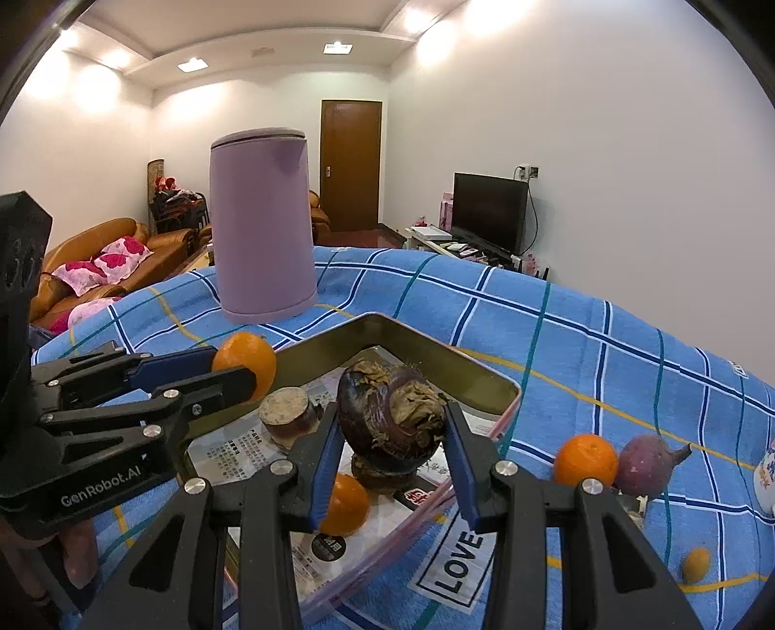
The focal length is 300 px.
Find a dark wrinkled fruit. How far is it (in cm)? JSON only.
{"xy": [391, 414], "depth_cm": 9.6}
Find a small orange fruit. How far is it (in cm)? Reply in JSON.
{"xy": [248, 351], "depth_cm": 14.5}
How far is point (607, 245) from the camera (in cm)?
109.1
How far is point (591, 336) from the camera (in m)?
0.263
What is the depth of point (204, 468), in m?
0.156
